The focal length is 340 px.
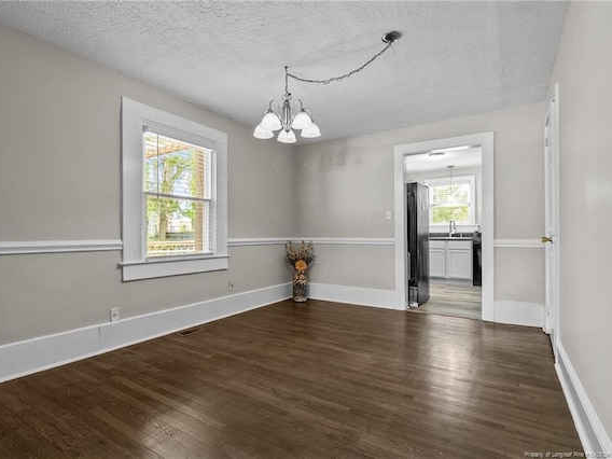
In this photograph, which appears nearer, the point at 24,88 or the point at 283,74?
the point at 24,88

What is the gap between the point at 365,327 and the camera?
12.0 feet

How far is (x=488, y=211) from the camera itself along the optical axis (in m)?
3.95

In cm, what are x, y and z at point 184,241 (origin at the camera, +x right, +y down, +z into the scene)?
(-133, 13, 365)

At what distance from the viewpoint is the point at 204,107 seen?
3.77m

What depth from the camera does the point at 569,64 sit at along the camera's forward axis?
218cm

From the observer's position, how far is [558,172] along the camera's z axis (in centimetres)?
249

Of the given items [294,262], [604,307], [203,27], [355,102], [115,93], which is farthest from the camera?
[294,262]

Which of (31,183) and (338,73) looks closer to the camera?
(31,183)

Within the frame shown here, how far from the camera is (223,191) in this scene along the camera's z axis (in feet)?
13.3

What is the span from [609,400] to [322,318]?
2870mm

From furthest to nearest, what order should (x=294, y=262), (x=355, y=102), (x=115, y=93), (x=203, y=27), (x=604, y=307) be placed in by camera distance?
1. (x=294, y=262)
2. (x=355, y=102)
3. (x=115, y=93)
4. (x=203, y=27)
5. (x=604, y=307)

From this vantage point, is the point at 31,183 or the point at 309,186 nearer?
the point at 31,183

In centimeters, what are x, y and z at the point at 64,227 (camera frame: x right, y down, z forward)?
(-190, -1, 259)

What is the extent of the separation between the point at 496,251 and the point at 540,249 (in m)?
0.41

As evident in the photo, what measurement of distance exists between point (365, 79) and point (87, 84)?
7.85ft

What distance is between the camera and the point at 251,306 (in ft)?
14.6

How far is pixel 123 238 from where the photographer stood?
2.99 meters

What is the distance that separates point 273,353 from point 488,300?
2.61 meters

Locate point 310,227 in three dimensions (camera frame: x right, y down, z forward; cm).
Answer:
(7, -3, 534)

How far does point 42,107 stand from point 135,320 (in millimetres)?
1904

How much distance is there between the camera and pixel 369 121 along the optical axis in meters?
4.28

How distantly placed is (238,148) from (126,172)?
63.9 inches
